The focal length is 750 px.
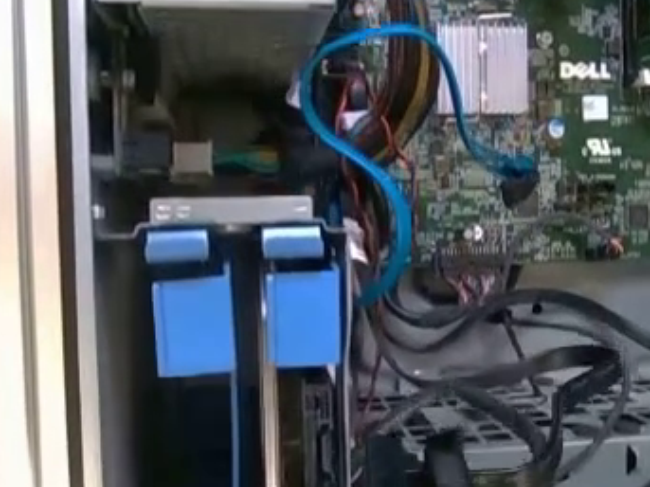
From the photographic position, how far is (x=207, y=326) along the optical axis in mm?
206

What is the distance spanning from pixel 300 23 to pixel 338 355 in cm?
9.5

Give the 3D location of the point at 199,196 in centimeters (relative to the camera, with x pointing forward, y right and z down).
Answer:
(25.6, -4.2, -1.6)

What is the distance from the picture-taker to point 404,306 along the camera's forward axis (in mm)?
358

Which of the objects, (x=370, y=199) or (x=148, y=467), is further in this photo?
(x=148, y=467)

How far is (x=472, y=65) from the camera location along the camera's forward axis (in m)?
0.343

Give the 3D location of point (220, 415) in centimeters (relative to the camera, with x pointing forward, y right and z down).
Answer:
(35.2, -4.8, 8.0)

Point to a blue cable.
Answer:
[398, 215]

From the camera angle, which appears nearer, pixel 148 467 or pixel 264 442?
pixel 264 442

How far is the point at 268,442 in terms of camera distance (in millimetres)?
218

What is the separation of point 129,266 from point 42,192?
0.500ft

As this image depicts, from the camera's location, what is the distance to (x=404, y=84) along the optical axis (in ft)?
0.936

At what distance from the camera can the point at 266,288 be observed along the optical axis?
20.8 cm

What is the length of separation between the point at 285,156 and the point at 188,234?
9.5 cm

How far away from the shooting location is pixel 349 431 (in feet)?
0.729

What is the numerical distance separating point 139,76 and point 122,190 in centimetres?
3.6

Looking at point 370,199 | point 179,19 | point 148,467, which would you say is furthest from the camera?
point 148,467

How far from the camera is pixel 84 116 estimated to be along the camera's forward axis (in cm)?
18.8
